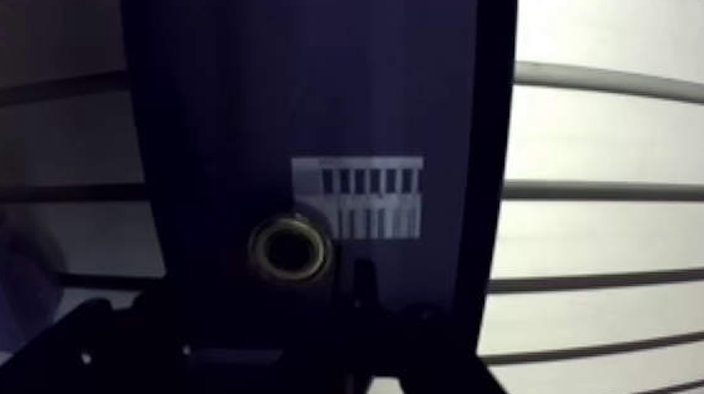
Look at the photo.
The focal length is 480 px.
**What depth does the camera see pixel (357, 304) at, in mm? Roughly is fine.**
129

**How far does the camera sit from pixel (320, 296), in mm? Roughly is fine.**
206

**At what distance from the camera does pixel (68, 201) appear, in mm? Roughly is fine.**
200

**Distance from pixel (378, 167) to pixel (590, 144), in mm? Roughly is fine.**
91

